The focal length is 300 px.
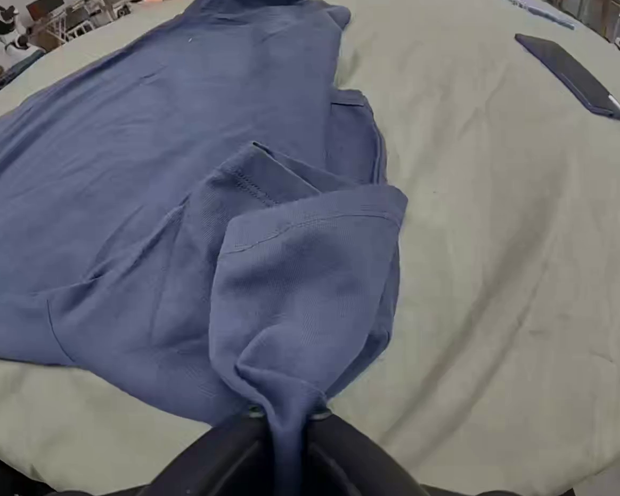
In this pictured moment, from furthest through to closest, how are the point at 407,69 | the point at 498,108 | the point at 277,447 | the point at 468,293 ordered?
1. the point at 407,69
2. the point at 498,108
3. the point at 468,293
4. the point at 277,447

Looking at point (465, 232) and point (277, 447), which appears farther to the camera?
point (465, 232)

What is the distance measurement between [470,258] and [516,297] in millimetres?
30

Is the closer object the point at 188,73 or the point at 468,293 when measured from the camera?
the point at 468,293

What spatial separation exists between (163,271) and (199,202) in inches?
1.52

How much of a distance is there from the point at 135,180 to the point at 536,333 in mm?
237

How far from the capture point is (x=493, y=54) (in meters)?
0.24

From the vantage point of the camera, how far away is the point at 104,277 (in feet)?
0.43

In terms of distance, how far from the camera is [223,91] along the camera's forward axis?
0.21 m

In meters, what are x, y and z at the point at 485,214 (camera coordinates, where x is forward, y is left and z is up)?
(0.144, -0.093, 0.018)

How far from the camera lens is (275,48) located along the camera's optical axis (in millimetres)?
242

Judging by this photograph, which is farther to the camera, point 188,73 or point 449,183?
point 188,73

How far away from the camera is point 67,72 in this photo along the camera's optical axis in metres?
0.40

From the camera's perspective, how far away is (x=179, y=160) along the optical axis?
17.1 centimetres

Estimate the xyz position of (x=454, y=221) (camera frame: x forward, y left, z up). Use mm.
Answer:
(144, -74, 14)

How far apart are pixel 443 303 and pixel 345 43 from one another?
26.7cm

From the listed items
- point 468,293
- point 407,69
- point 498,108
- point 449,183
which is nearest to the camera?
point 468,293

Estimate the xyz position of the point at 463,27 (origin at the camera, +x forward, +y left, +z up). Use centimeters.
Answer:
(28.7, -19.9, 27.7)

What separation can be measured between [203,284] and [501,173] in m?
0.18

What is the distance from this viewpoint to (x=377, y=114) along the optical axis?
0.629 ft

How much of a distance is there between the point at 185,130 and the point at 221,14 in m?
0.28

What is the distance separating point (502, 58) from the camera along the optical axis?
237 millimetres

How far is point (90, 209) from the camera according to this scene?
16.0 centimetres
